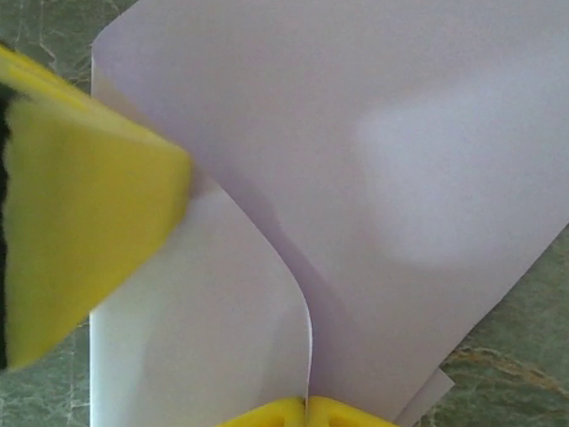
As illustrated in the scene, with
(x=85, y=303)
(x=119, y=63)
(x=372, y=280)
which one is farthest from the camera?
(x=119, y=63)

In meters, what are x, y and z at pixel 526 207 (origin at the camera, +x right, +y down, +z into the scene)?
(0.045, -0.001, 0.088)

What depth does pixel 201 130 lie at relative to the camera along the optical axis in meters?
0.11

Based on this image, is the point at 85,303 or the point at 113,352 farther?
the point at 113,352

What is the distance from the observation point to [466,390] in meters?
0.09

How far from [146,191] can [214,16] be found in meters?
0.05

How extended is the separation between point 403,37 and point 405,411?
0.07 meters

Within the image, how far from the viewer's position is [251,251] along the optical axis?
9.8cm

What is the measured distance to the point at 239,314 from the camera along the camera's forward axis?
9.6 cm

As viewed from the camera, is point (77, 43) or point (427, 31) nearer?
point (427, 31)

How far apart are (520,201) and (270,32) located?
2.44 inches

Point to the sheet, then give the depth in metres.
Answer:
(440, 134), 0.094 metres

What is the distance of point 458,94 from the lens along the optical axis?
0.09 m

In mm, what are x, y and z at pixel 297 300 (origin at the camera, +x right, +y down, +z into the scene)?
(3, 17, 94)

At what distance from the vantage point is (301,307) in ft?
0.31

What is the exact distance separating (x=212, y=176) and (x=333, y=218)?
0.03 metres

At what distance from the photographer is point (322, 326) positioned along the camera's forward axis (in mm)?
93

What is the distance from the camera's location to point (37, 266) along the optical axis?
0.200 feet
